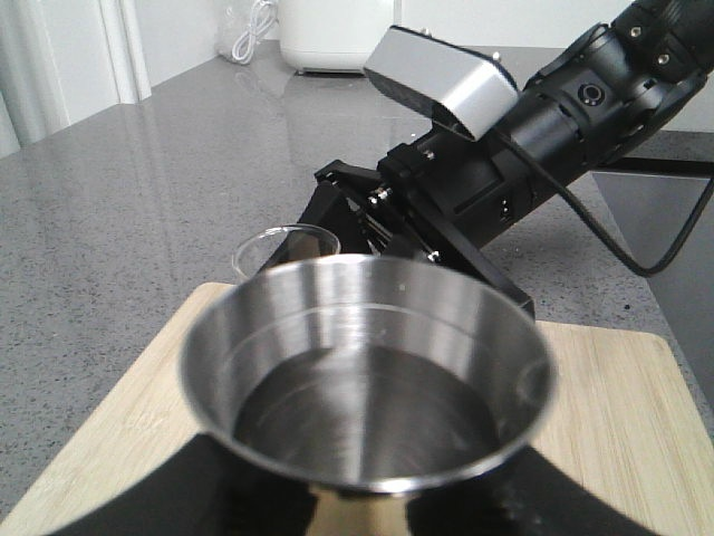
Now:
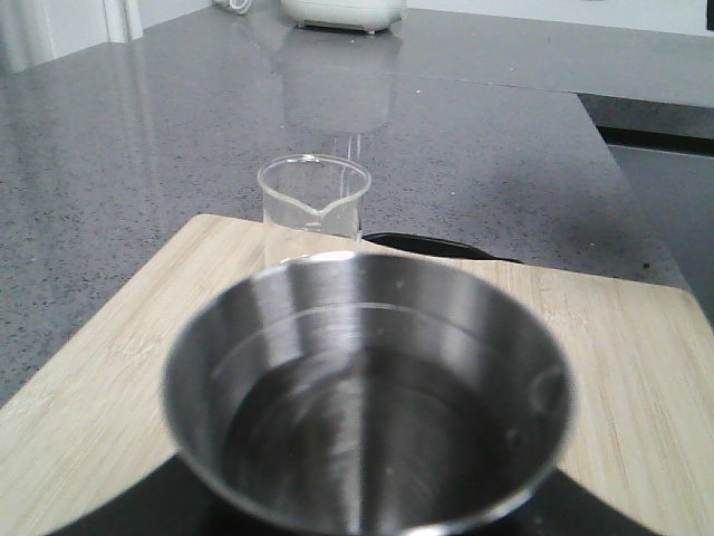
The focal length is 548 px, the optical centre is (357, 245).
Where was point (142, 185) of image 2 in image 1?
[152, 253]
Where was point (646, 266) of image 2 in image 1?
[627, 307]
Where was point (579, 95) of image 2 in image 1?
hidden
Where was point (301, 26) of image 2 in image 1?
[301, 73]
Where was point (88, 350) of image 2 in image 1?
[105, 427]
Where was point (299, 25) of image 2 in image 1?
[299, 72]
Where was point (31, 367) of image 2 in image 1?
[55, 443]
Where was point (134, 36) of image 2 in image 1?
[143, 95]
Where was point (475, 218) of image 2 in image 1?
hidden
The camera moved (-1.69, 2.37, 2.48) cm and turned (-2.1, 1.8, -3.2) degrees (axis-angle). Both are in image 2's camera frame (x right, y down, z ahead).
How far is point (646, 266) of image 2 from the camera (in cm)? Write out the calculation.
In image 1: (627, 307)
Lens distortion: small
Corrected for the turn = (627, 307) rotated by (2.1, -1.8, 3.2) degrees = (602, 300)
Shift in x = 602 - 646 = -44 px
Pixels from centre = 602 - 357 = 245 px
Depth = (focal length * move right - pixels from centre * move ahead) / shift = (548 * (-1.69) - 245 * 2.48) / (-44) = (-926.12 - 607.6) / (-44) = -1533.72 / (-44) = 34.9 cm
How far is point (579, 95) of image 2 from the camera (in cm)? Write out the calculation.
In image 1: hidden, so can't triangulate
Estimated depth ≈ 71.1 cm
